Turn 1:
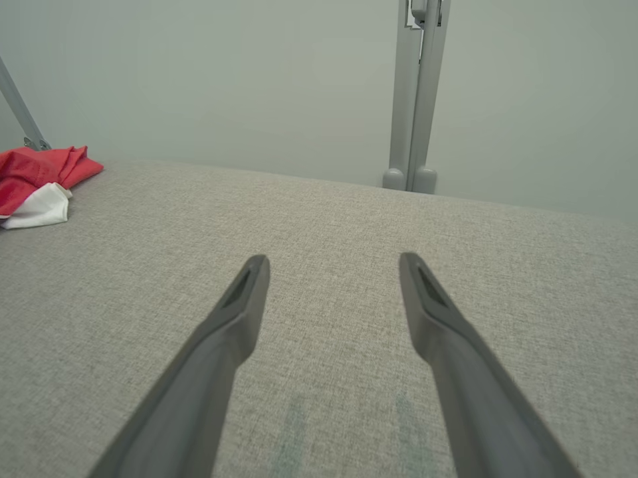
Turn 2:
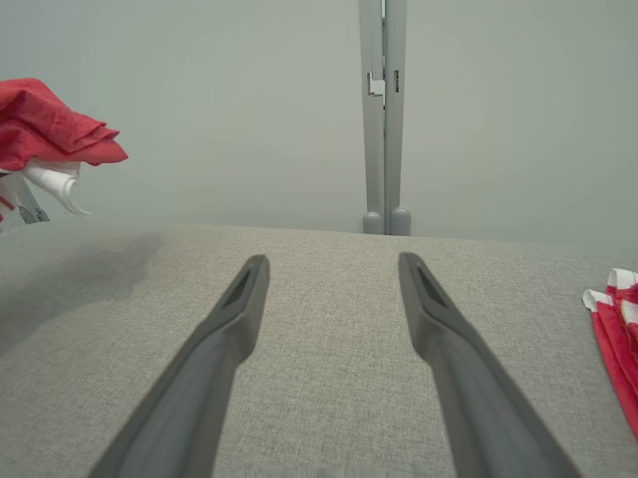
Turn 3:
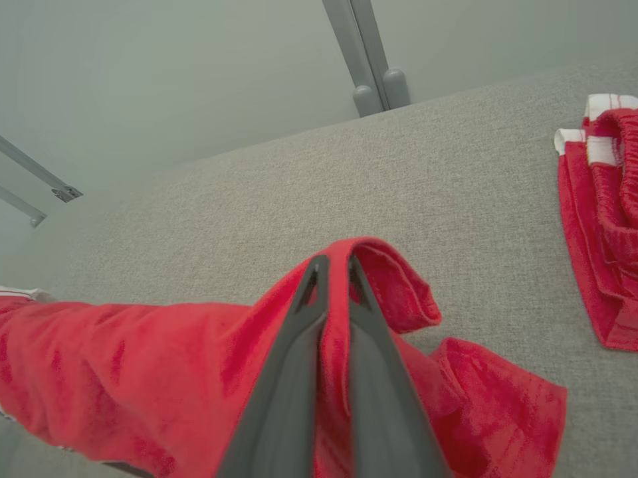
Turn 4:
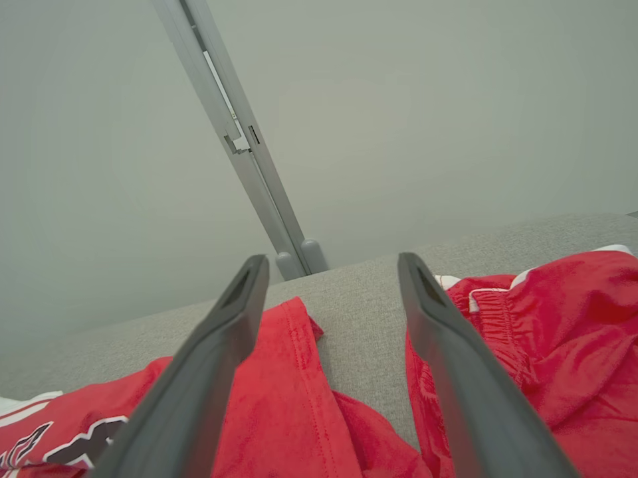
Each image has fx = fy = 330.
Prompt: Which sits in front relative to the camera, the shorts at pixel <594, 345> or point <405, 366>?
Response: the shorts at pixel <594, 345>

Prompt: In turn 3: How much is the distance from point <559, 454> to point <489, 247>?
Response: 10.6 centimetres

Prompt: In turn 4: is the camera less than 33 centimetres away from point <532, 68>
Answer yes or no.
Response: no

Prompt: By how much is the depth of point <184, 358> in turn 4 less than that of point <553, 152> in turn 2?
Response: 47.3 centimetres

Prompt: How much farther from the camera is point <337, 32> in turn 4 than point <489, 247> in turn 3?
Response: 31.3 centimetres

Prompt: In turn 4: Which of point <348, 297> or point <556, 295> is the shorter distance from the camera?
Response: point <556, 295>

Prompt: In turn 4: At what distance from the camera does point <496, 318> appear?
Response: 20.0 centimetres

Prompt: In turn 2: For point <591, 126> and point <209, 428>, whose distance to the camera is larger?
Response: point <591, 126>

